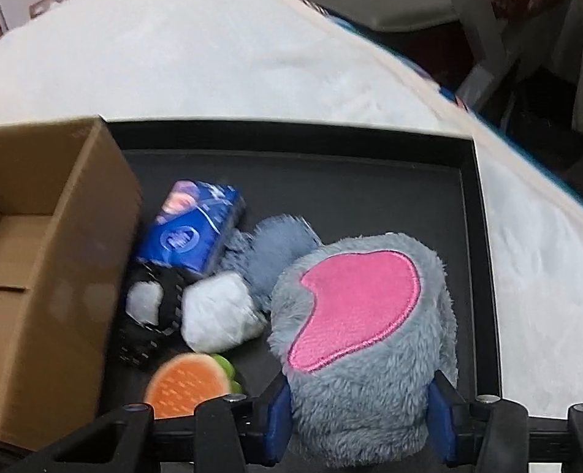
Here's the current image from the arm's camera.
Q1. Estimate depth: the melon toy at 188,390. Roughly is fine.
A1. The melon toy at 188,390 sits about 8 in away.

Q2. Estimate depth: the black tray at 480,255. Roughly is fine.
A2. The black tray at 480,255 sits about 10 in away.

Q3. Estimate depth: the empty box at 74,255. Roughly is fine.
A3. The empty box at 74,255 sits about 9 in away.

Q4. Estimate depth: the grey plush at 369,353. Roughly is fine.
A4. The grey plush at 369,353 sits about 5 in away.

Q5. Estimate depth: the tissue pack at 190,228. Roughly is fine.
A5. The tissue pack at 190,228 sits about 11 in away.

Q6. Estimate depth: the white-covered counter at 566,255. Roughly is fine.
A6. The white-covered counter at 566,255 sits about 10 in away.

